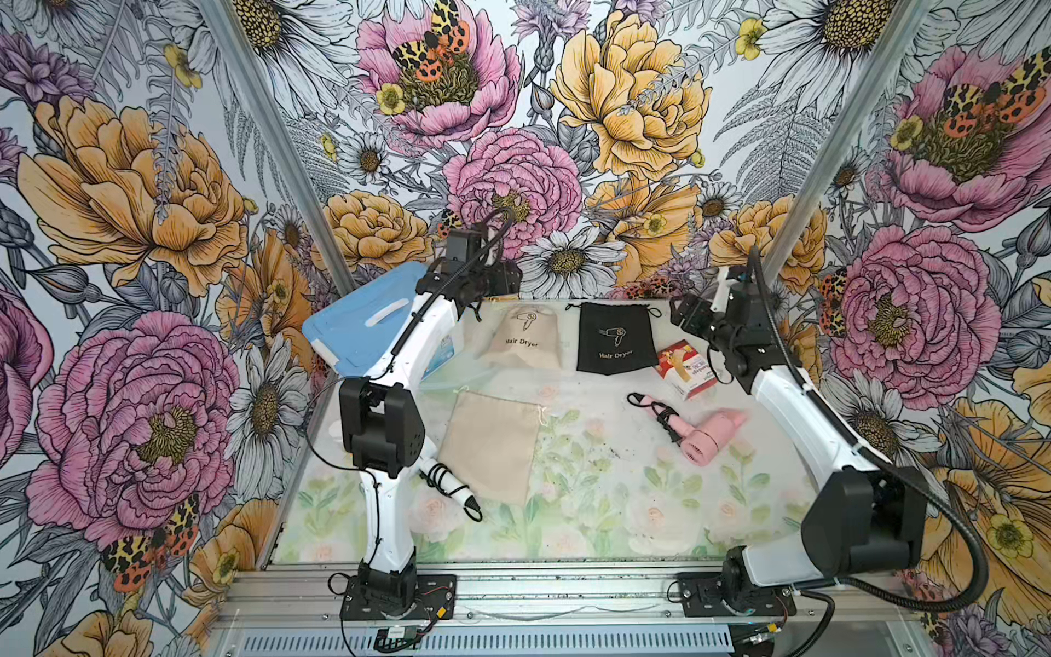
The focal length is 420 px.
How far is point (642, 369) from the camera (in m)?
1.059
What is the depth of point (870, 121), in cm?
83.8
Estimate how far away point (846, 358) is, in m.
0.905
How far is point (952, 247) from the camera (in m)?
0.678
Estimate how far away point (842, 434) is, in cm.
48.0
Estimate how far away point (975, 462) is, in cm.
64.3
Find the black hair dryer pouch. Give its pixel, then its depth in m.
(616, 336), 1.156 m
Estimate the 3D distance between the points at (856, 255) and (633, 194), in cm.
49.6
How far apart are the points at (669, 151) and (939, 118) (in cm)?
45.1
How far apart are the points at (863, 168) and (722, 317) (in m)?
0.479
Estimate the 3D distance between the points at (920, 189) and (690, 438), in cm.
61.9
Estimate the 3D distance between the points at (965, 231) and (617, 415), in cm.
69.1
